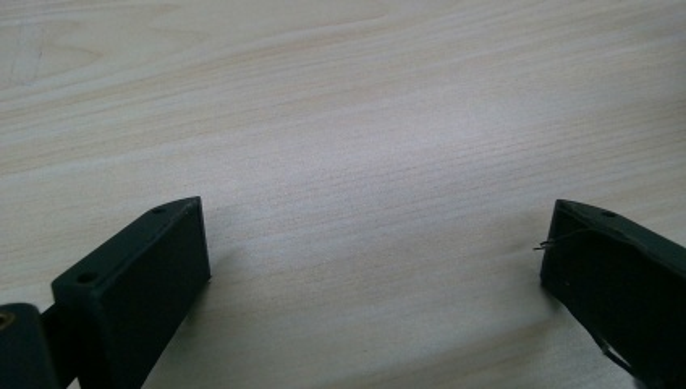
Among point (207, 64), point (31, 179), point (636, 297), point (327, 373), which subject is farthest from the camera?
point (207, 64)

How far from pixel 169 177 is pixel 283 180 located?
3.8 centimetres

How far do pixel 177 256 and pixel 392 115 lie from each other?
0.274ft

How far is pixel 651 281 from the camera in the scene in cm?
6.2

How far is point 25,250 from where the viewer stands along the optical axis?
0.105 metres

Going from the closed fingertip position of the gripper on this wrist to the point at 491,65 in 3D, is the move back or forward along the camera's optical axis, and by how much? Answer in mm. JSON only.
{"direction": "forward", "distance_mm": 21}

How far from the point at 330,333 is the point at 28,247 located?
9.5 cm

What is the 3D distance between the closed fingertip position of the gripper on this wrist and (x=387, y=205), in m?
0.007

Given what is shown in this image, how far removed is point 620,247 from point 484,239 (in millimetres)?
40

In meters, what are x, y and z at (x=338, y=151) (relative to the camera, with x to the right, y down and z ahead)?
(-0.001, -0.015, 0.118)

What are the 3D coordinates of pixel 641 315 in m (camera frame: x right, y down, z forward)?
(0.055, 0.022, 0.064)

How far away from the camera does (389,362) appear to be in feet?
0.300

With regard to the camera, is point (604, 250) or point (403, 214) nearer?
point (604, 250)

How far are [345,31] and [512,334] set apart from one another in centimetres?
12.3

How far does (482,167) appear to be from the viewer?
0.379 feet

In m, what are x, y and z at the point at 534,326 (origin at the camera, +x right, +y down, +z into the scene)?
(0.052, 0.036, 0.095)

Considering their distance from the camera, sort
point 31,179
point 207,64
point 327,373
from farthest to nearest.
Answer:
point 207,64 → point 31,179 → point 327,373

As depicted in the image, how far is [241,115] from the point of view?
0.410ft

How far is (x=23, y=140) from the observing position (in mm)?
121

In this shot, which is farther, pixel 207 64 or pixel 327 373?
pixel 207 64

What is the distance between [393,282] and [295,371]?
0.116ft

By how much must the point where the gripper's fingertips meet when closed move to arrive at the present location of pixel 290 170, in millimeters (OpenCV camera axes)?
(-27, -15, 2)

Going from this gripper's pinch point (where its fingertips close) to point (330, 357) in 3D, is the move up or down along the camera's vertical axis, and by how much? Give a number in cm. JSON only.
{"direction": "down", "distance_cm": 3.5}

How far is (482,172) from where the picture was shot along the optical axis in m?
0.115

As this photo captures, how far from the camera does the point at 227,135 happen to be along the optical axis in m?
0.122

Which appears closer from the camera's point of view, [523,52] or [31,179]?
[31,179]

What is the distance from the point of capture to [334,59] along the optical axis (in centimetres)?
13.6
